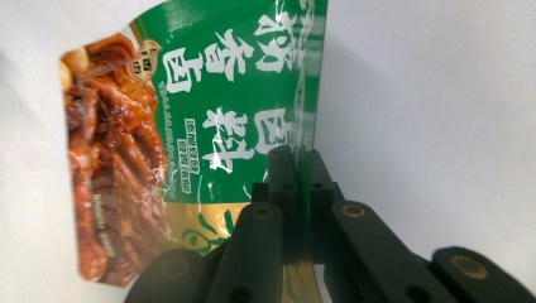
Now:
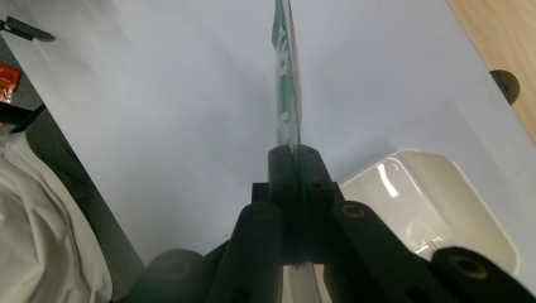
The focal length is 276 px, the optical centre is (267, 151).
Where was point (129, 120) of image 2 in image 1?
[53, 250]
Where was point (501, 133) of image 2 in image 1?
out of view
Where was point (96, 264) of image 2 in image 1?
out of view
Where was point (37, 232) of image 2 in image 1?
out of view
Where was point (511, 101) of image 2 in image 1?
out of view
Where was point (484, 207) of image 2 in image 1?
out of view
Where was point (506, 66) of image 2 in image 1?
out of view
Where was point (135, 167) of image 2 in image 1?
out of view
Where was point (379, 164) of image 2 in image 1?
out of view
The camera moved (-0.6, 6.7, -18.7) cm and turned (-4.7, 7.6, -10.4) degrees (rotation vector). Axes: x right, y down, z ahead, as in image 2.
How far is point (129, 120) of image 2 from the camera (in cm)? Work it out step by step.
Same point in image 1: (53, 250)
Lens distortion: small
Without the rotation = (53, 250) rotated by (4.7, -7.6, 10.4) degrees = (-22, 189)
Disparity in x = -22 − 129 = -151 px
Pixels from centre = -22 − 267 = -289 px
Depth = (focal length × move right − pixels from centre × move ahead) / disparity = (276 × (-0.6) − (-289) × (-18.7)) / (-151) = (-165.6 − 5404.3) / (-151) = -5569.9 / (-151) = 36.9 cm
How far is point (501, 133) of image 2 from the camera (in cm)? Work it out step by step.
Same point in image 1: out of view, so can't triangulate
Depth by eye ≈ 31.7 cm
